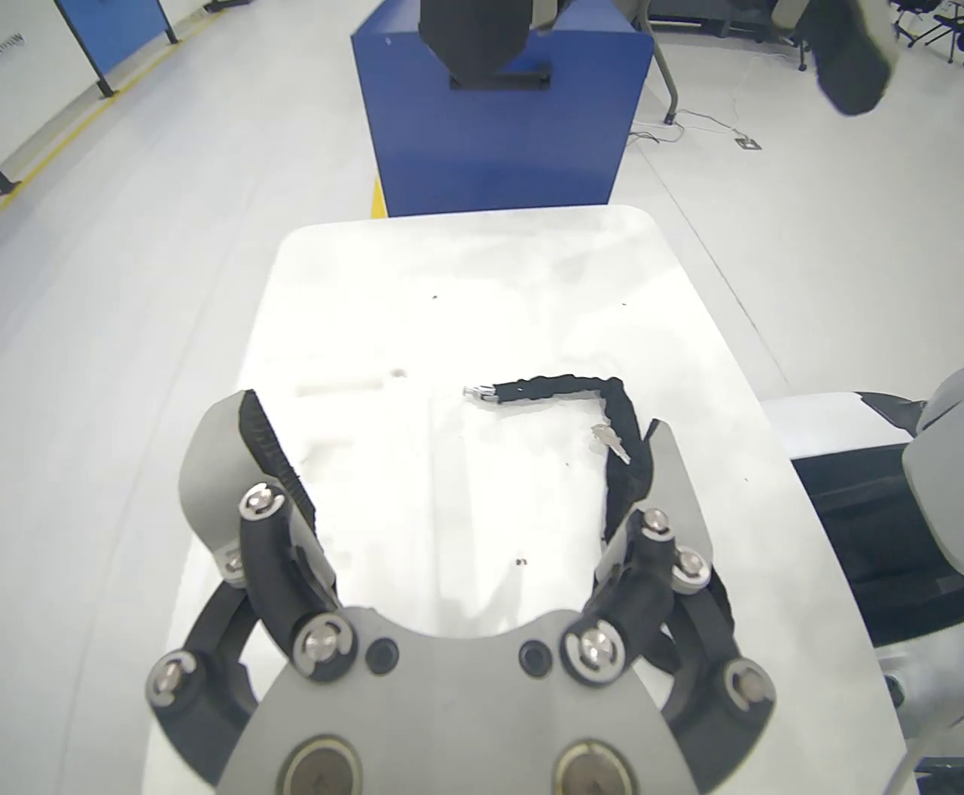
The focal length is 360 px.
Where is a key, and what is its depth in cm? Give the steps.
Position in the image: (604, 431)
Edge pixels: (596, 424), (630, 458)
Size in pixels = √((630 − 596)² + (458 − 424)²) = 48 px
Physical size ≈ 4.8 cm
Distance = focal length × physical size ÷ size in pixels = 360 × 4.8 ÷ 48 = 36.0 cm
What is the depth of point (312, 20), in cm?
332.0
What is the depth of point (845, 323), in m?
1.255
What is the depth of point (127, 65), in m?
3.056
